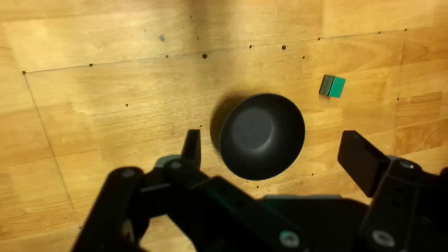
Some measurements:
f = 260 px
Input: A case fits the black bowl at pixel [252, 131] snugly. Would there be room to spare if the green block at pixel [332, 86] were put in it instead?
Output: yes
Input: Claim one: the black bowl at pixel [252, 131] is longer than the green block at pixel [332, 86]. Claim two: the black bowl at pixel [252, 131] is shorter than the green block at pixel [332, 86]. Which one can be rejected, claim one or claim two?
Output: claim two
Input: Suppose the arm on whichever side of the frame is closer handles the green block at pixel [332, 86]. Is that the left-side arm?
Output: no
